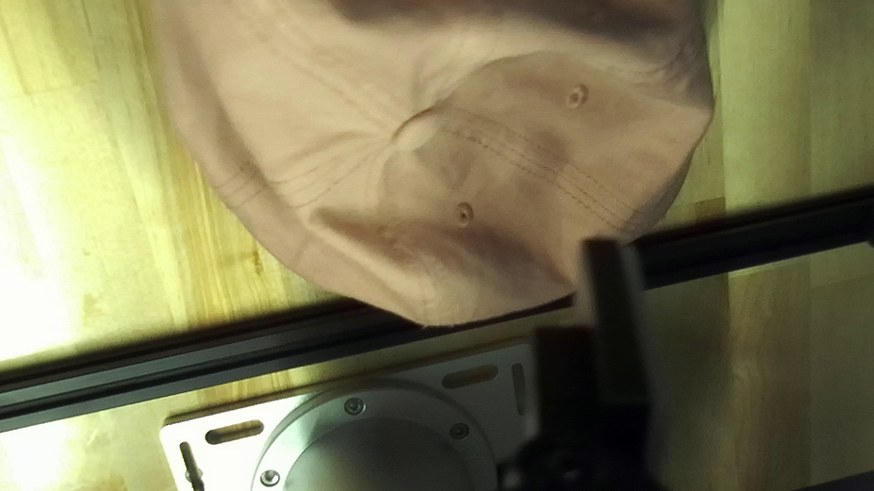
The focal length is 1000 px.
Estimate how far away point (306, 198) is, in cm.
30.5
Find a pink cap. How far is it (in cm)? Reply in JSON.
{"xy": [432, 77], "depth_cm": 28.1}
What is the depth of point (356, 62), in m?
0.272
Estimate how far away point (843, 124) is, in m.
0.500
